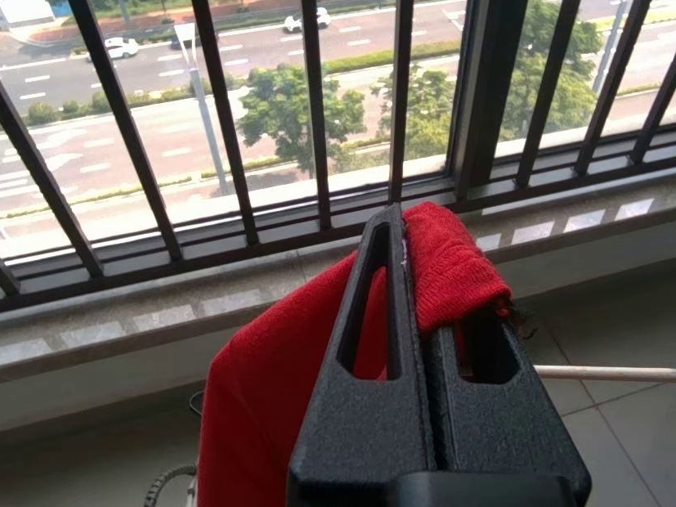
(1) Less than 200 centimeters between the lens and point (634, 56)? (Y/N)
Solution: Y.
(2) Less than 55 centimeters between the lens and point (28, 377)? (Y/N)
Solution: N.
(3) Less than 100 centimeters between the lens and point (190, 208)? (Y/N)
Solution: Y.
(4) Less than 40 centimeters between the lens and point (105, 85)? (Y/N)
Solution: N.
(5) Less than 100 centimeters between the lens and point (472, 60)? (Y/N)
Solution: Y.
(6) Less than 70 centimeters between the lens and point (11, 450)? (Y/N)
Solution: N.
